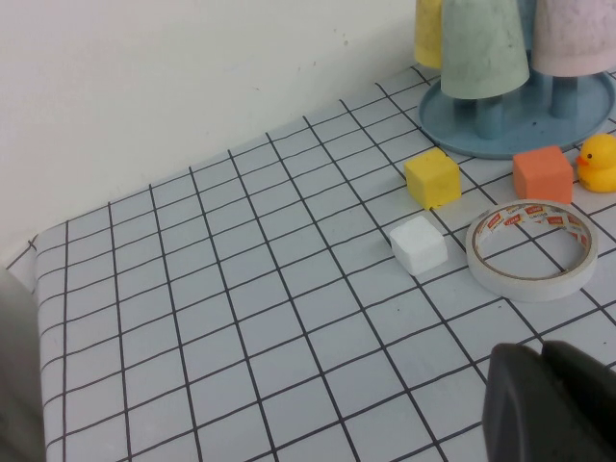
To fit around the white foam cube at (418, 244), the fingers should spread 4 centimeters.
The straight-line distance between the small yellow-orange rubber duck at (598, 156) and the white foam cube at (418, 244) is 16 centimeters.
